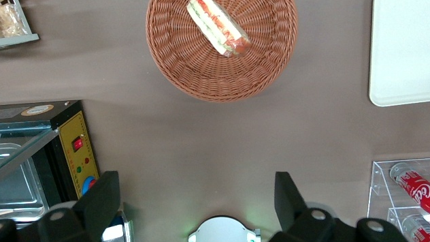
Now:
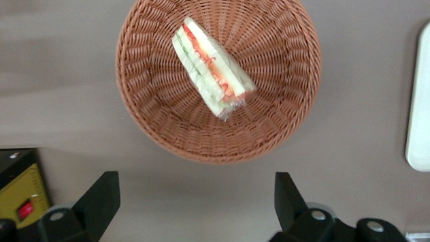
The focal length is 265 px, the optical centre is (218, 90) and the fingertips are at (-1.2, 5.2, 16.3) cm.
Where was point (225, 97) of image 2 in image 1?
[227, 41]
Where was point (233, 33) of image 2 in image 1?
[232, 1]
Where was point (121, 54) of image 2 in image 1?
[150, 17]
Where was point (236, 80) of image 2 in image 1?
[235, 30]
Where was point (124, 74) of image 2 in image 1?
[152, 33]
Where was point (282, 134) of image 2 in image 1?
[271, 76]
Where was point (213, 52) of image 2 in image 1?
[218, 11]
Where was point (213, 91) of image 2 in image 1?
[219, 37]
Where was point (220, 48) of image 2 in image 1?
[223, 10]
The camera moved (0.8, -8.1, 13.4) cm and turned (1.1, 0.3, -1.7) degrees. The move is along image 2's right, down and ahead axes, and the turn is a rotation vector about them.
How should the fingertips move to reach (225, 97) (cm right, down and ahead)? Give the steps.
Match in image 1: (227, 41)
Lens distortion: small
With the camera's turn undone = (227, 41) rotated by (-1.1, -0.3, 1.7) degrees = (227, 47)
Shift in y = 47 - 97 = -50 px
Pixels from centre = 47 - 90 = -43 px
Depth = (focal length × move down - pixels from centre × move ahead) / shift = (265 × (-8.1) - (-43) × 13.4) / (-50) = (-2146.5 - (-576.2)) / (-50) = -1570.3 / (-50) = 31.4 cm
Right of the camera = (x - centre x) × depth / focal length = (225 - 218) × 31.4 / 265 = 0.8 cm
Down from the camera = (y - centre y) × depth / focal length = (97 - 90) × 31.4 / 265 = 0.8 cm
From the fingertips = (right, down, depth) - fingertips = (0.8, 0.8, 31.4) - (-1.2, 5.2, 16.3) = (2.0, -4.4, 15.1) cm
Between the fingers? no
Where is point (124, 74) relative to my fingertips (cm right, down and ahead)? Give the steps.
Match in image 1: (152, 33)
Lens distortion: small
With the camera's turn undone = (152, 33) rotated by (-1.1, -0.3, 1.7) degrees = (152, 36)
Shift in y = 36 - 74 = -38 px
Pixels from centre = 36 - 90 = -54 px
Depth = (focal length × move down - pixels from centre × move ahead) / shift = (265 × (-8.1) - (-54) × 13.4) / (-38) = (-2146.5 - (-723.6)) / (-38) = -1422.9 / (-38) = 37.4 cm
Right of the camera = (x - centre x) × depth / focal length = (124 - 218) × 37.4 / 265 = -13.3 cm
Down from the camera = (y - centre y) × depth / focal length = (74 - 90) × 37.4 / 265 = -2.3 cm
From the fingertips = (right, down, depth) - fingertips = (-13.3, -2.3, 37.4) - (-1.2, 5.2, 16.3) = (-12.1, -7.5, 21.1) cm
Between the fingers? no
